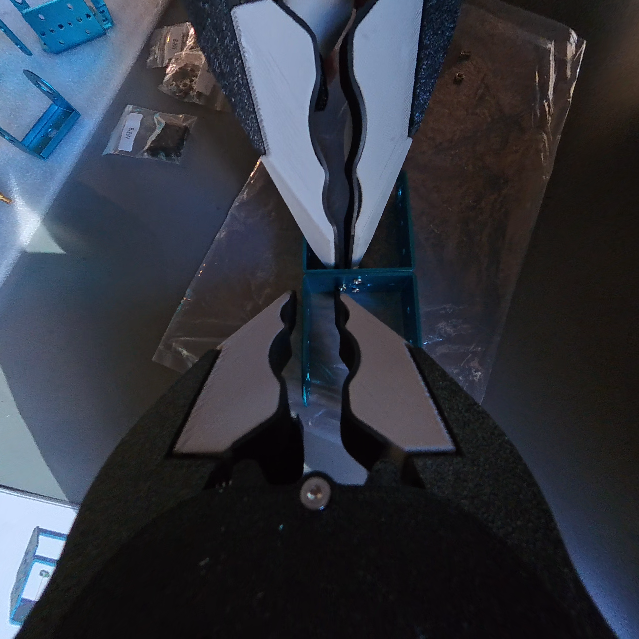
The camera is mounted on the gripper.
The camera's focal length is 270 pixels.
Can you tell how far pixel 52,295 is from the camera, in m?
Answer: 0.169 metres
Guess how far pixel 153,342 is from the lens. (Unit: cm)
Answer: 15.8 centimetres
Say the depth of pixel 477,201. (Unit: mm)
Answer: 163 millimetres
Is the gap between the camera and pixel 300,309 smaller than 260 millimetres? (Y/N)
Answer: Y
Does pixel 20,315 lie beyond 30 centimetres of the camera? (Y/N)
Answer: N
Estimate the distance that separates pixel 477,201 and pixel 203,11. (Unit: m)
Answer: 0.156 metres
